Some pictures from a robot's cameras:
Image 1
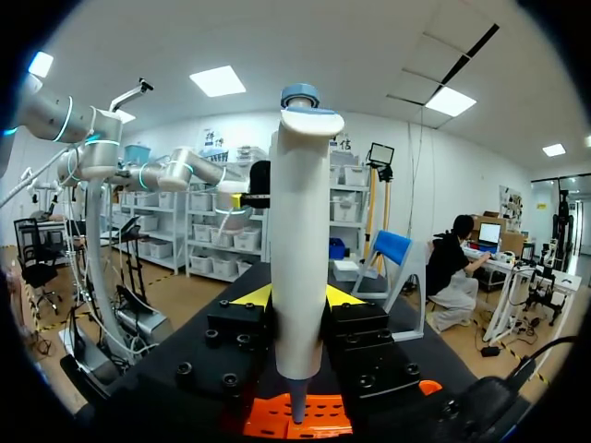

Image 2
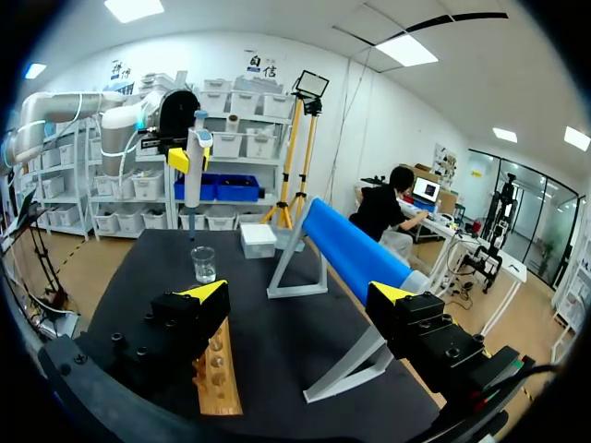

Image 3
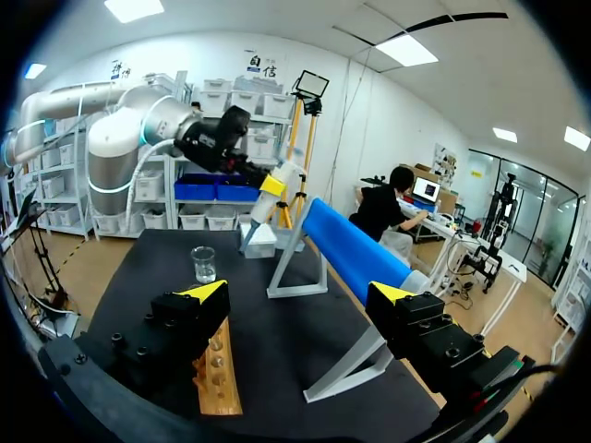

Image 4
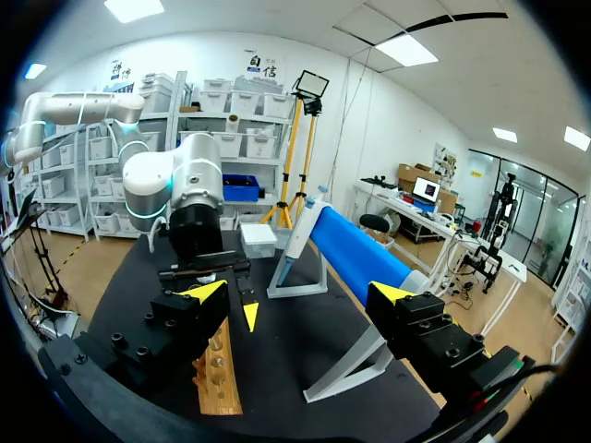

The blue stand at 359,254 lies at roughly 0.24 m from the camera.
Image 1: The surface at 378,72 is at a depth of 1.58 m.
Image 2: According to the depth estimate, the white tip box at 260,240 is 0.62 m from the camera.
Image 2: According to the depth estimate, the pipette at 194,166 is 0.23 m from the camera.
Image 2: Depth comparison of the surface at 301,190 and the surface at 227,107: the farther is the surface at 301,190.
